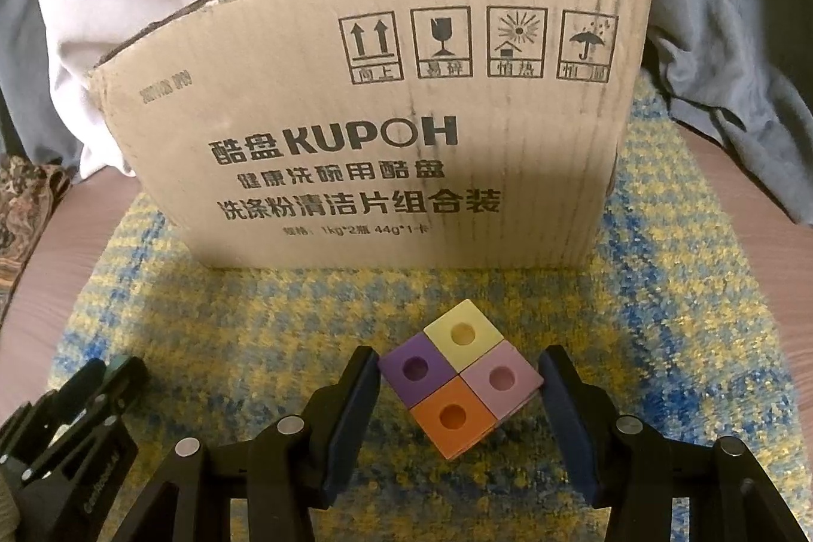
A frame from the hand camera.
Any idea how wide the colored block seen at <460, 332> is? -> 1.8 cm
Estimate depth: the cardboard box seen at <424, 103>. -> 11.1 cm
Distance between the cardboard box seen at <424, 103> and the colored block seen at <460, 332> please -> 7.6 cm
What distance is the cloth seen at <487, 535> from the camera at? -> 11.3 cm
